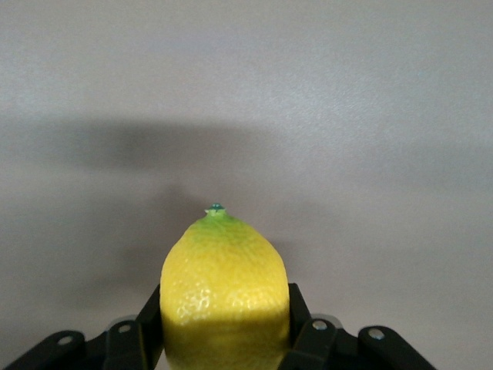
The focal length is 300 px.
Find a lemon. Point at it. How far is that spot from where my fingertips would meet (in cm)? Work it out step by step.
Where the fingertips would meet: pixel (228, 294), depth ≈ 16.4 cm
Lemon: pixel (225, 298), depth ≈ 10.9 cm
Forward = object depth - fingertip depth = 10.9 - 16.4 = -5.5 cm
Right of the fingertips ≈ 0.2 cm
Down from the fingertips ≈ -1.8 cm
Straight-line distance = √(forward² + right² + down²) = √((-5.5)² + 0.2² + (-1.8)²) = 5.8 cm
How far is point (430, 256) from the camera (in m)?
0.214
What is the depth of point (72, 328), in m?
0.215
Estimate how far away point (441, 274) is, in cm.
21.6
